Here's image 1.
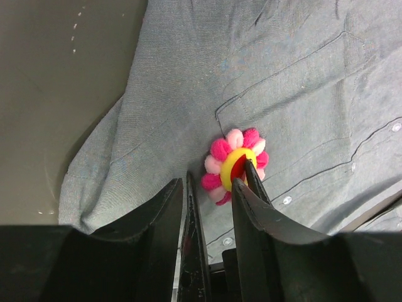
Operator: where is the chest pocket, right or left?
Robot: right
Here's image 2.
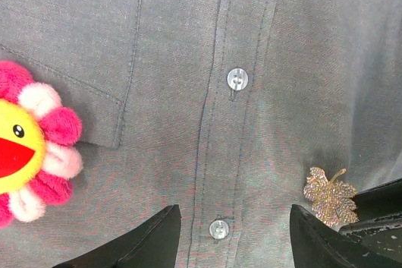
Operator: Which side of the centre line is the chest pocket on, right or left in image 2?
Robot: left
